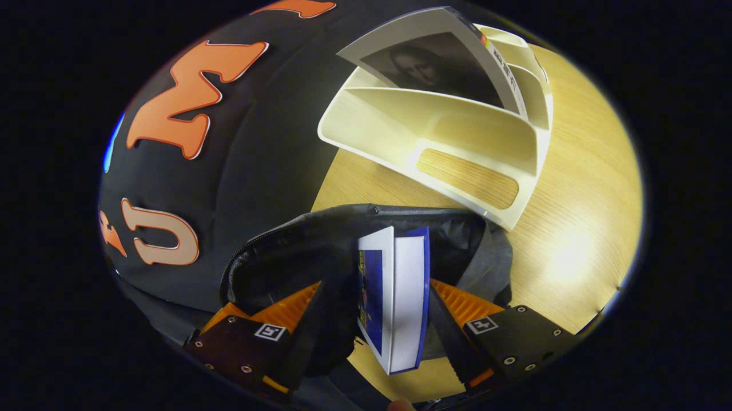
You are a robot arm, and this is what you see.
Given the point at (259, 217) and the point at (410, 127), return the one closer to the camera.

The point at (410, 127) is the nearer one.

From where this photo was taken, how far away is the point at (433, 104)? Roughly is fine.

About 15 centimetres from the camera.

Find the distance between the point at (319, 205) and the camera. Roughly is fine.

It's about 56 centimetres away.

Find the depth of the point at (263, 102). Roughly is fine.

Estimated at 31 centimetres.

